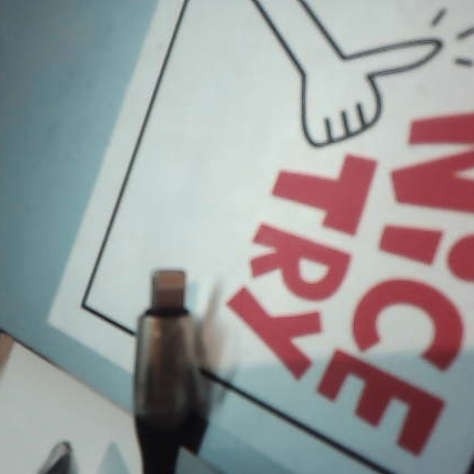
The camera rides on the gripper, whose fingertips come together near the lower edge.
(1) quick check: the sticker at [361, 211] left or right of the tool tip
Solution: right
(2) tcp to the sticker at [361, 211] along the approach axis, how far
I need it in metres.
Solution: 0.009m
